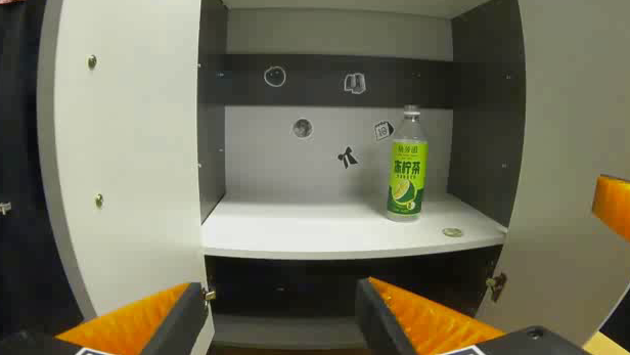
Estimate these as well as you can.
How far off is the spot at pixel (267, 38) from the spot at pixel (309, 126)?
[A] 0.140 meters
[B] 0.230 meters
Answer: [B] 0.230 meters
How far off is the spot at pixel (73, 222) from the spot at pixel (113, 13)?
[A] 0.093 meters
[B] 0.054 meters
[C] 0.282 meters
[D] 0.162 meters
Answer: [D] 0.162 meters
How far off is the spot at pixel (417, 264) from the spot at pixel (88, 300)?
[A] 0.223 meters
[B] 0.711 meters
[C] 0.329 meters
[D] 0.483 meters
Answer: [B] 0.711 meters
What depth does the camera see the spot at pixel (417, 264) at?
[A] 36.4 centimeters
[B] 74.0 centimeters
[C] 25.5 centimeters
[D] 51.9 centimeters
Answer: [B] 74.0 centimeters
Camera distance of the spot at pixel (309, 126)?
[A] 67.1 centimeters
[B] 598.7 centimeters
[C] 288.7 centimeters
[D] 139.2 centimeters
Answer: [A] 67.1 centimeters
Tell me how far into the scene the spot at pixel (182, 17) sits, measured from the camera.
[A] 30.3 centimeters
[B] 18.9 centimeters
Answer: [A] 30.3 centimeters
